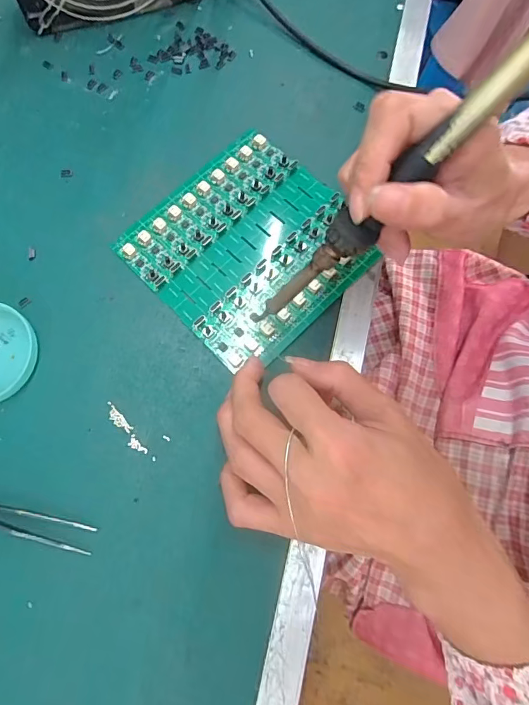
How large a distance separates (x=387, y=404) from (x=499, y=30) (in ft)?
2.811

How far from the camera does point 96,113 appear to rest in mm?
316

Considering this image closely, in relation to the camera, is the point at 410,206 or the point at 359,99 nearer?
the point at 410,206

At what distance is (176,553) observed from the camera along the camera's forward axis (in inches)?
9.99

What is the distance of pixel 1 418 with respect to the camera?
0.258 meters

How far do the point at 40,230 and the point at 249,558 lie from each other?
25.3 centimetres

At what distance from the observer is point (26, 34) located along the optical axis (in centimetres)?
32.2

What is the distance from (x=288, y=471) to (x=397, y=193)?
0.135 meters

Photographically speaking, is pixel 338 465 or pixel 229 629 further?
pixel 229 629

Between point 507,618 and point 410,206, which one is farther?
point 507,618

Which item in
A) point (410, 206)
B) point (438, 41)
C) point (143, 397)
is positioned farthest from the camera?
point (438, 41)

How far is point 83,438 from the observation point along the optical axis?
0.858ft

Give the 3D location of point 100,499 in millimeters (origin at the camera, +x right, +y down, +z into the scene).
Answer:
(-100, 82, 256)

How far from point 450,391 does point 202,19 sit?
0.378 m

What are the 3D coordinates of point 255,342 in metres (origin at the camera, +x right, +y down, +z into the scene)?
(-0.011, -0.011, 0.284)

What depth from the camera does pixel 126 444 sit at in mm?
264

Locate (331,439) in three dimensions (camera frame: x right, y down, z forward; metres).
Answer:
(0.026, 0.037, 0.217)

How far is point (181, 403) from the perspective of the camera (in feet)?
0.895

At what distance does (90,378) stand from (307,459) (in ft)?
0.473

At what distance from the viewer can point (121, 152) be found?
31.4 centimetres

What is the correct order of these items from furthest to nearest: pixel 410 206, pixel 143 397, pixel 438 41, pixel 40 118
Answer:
pixel 438 41, pixel 40 118, pixel 143 397, pixel 410 206

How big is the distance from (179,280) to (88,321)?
0.217ft

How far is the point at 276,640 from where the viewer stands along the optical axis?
9.84 inches
